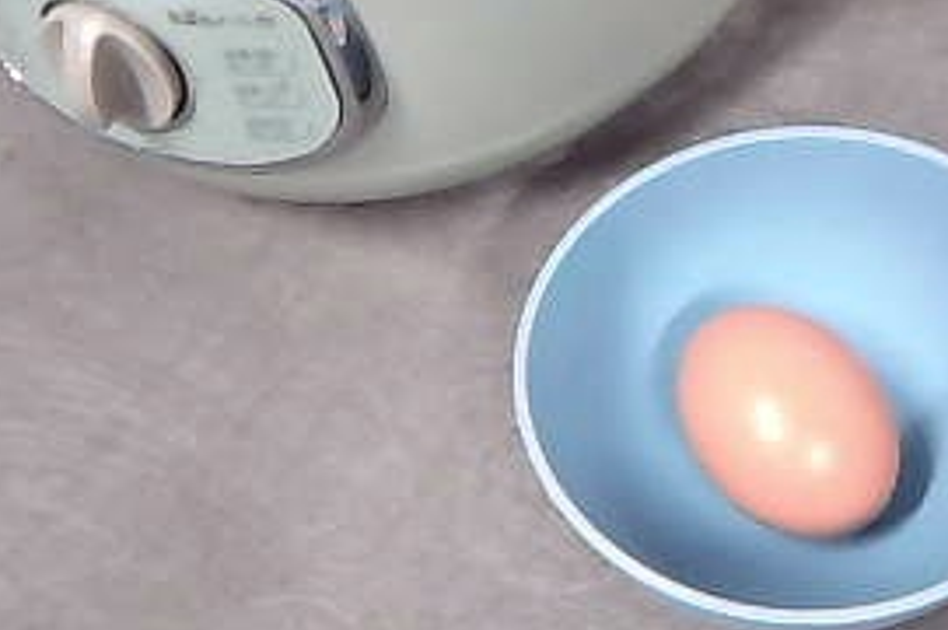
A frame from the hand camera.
To fit around the egg, the fingers should spread 5.9cm.
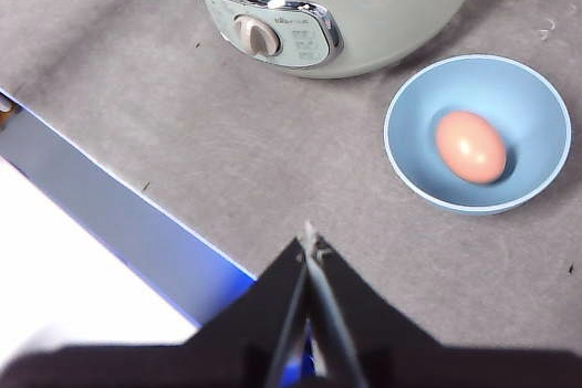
To fit around the brown egg, the fingers should spread 5.9cm.
